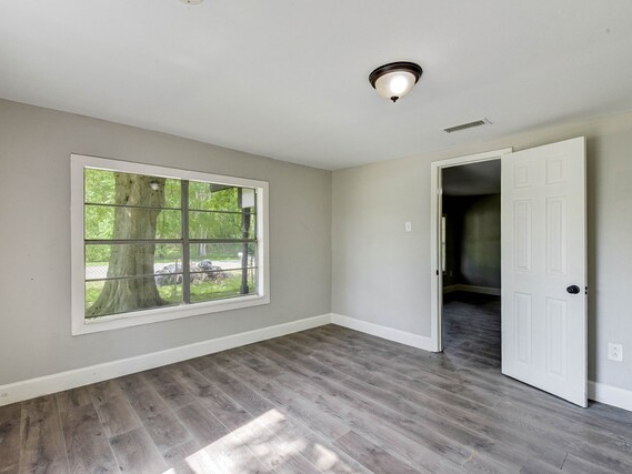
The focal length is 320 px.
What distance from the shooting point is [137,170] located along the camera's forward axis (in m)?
3.05

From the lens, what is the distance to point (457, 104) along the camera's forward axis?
2.53 meters

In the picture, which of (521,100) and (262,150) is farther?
(262,150)

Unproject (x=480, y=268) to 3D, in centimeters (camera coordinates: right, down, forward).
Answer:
(398, 76, 780)

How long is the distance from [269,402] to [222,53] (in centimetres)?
254

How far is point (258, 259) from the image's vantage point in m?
4.17

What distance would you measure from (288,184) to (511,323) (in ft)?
10.1

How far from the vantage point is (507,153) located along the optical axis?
3.27 meters

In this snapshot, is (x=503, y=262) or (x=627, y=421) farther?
(x=503, y=262)

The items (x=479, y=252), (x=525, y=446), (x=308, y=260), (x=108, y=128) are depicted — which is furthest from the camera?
(x=479, y=252)

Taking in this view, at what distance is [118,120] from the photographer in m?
2.87

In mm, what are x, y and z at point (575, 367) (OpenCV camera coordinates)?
(2126, 1076, 2663)

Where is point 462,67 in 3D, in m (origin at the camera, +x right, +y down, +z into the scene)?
(0.90, -1.05, 1.98)

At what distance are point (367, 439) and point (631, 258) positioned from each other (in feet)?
8.36

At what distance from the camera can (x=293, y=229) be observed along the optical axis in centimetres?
448

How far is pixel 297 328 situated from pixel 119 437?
2642 millimetres

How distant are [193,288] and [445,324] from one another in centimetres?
382

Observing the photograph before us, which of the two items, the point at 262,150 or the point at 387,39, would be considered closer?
the point at 387,39

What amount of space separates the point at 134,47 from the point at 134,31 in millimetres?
149

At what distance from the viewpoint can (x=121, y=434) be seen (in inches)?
82.5

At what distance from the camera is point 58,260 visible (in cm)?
264

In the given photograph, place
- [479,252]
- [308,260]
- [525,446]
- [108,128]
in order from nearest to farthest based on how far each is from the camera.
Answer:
[525,446] → [108,128] → [308,260] → [479,252]

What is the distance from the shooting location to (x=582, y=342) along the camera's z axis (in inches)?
104
